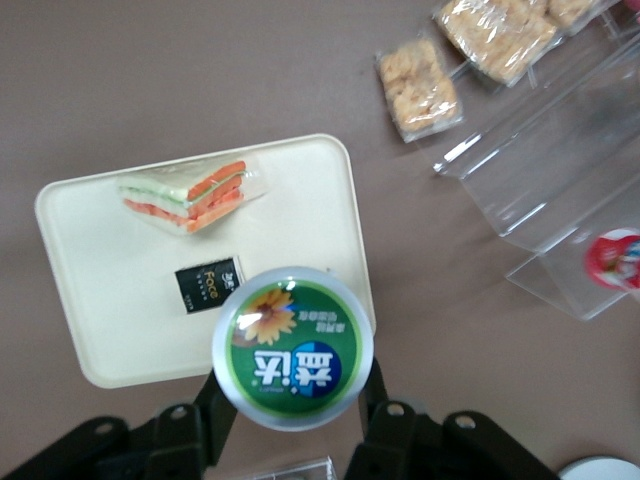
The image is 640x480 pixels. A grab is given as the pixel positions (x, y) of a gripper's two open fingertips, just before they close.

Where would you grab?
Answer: [[376, 100], [453, 75]]

